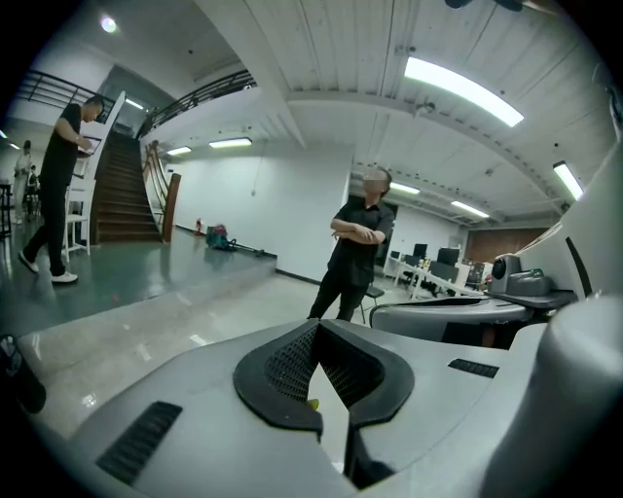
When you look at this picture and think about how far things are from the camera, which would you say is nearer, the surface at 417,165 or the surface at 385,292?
surface at 417,165

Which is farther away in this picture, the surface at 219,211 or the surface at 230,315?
surface at 219,211

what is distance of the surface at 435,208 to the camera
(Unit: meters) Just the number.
3.79

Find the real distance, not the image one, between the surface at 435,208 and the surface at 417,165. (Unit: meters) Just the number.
2.29

